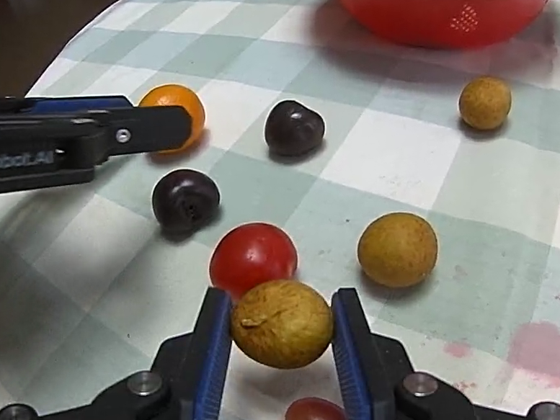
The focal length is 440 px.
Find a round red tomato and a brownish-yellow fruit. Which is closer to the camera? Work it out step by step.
Round red tomato: at (256, 253), depth ≈ 15.1 cm
Brownish-yellow fruit: at (284, 325), depth ≈ 10.8 cm
Depths: 10.8 < 15.1
Closer: brownish-yellow fruit
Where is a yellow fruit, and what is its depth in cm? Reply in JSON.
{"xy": [484, 104], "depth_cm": 18.8}
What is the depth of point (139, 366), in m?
0.15
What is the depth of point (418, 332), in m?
0.14
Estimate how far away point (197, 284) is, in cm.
17.7
